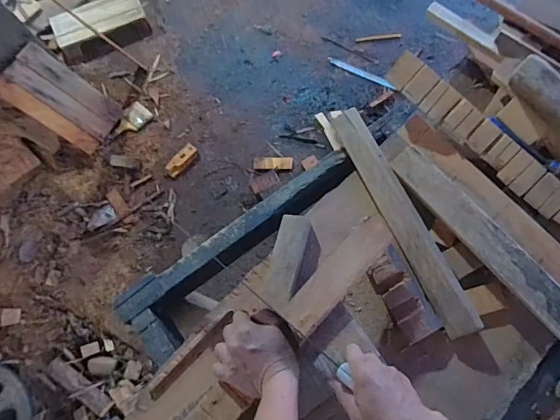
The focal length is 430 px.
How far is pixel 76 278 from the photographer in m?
1.470

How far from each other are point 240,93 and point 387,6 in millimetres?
688

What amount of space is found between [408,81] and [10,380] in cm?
138.6

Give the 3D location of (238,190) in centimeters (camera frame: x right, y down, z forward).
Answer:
(-12.8, -6.8, 151.7)

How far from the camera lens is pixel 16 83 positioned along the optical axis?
146.6 cm

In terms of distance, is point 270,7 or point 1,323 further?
point 270,7

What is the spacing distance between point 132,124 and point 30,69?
318mm

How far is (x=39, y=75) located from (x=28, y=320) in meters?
0.751

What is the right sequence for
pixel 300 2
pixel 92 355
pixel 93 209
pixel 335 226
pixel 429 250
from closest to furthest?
pixel 429 250 < pixel 335 226 < pixel 92 355 < pixel 93 209 < pixel 300 2

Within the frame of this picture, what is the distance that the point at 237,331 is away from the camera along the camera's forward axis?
1.821 feet

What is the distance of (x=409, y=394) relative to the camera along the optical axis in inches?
18.00

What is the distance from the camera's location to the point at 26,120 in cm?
156.6

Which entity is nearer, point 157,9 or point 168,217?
point 168,217

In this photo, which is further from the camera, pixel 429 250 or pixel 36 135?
pixel 36 135

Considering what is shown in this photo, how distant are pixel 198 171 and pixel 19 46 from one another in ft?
2.082

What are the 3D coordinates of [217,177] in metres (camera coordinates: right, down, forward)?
(-0.199, -0.112, 1.536)

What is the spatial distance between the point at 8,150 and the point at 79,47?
48.6 cm

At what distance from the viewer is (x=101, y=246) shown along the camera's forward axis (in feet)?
4.909

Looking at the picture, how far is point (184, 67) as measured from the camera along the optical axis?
1707 mm

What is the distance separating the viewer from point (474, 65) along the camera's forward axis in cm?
77.8

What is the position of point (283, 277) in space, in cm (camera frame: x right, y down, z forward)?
(1.1, 10.3, 66.7)

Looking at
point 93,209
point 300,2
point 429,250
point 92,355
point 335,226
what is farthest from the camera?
point 300,2

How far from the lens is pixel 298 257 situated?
0.686m
